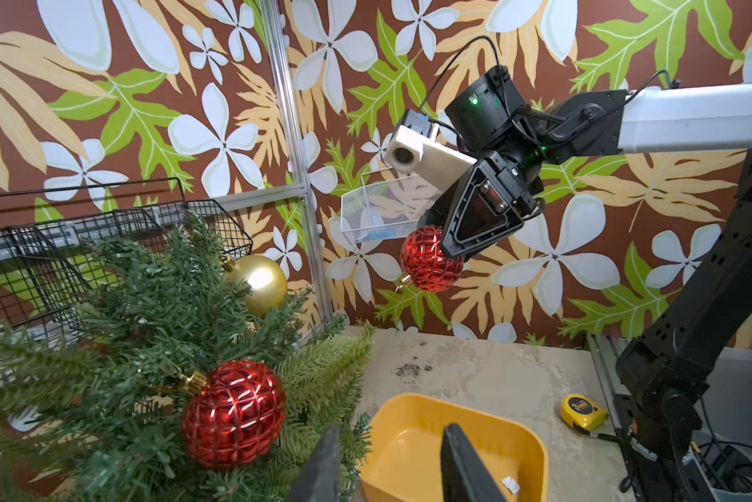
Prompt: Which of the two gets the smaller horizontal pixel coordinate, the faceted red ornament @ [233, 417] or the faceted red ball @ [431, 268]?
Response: the faceted red ornament

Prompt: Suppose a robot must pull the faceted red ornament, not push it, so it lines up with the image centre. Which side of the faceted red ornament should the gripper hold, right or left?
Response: right

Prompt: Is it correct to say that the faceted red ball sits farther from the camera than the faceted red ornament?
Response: yes

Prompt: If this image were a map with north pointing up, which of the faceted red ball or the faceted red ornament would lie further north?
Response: the faceted red ball

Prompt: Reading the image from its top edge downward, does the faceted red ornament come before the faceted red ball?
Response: no

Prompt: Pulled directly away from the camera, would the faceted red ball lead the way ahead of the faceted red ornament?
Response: yes

